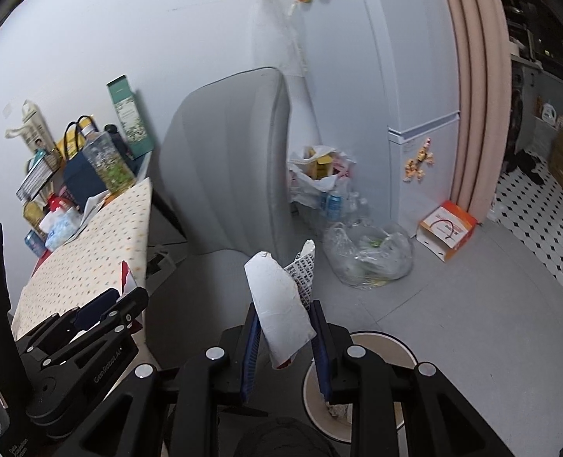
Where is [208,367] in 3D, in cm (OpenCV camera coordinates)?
(-2.4, 4.4, 6.5)

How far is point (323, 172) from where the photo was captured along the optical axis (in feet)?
3.58

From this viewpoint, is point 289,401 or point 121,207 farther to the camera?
point 289,401

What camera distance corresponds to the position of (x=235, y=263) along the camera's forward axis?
2.172ft

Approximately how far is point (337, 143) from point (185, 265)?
828mm

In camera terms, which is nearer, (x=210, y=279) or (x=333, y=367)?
(x=333, y=367)

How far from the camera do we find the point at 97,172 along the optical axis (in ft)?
1.66

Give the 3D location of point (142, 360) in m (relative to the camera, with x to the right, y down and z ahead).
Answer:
(-0.170, 0.156, 0.221)

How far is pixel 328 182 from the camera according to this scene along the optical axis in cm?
95.4

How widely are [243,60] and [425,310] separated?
50.39 inches

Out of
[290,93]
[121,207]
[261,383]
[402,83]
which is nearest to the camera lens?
[121,207]

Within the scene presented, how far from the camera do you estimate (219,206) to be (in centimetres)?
61.5

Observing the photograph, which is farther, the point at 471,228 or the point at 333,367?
the point at 471,228

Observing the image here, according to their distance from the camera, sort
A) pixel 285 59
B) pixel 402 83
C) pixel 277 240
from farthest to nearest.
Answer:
pixel 285 59 → pixel 402 83 → pixel 277 240

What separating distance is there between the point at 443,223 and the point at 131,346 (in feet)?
3.88

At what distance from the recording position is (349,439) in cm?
30.0

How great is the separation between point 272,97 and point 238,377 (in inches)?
13.95

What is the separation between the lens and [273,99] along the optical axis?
1.050 feet

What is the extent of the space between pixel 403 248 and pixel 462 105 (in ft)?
2.27

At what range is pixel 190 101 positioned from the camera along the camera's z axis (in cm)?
52.8

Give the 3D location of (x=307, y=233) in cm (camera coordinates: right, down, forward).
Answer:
(13.7, 2.8, 126.4)

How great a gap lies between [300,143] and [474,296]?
1.09m

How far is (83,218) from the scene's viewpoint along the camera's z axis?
0.55 m
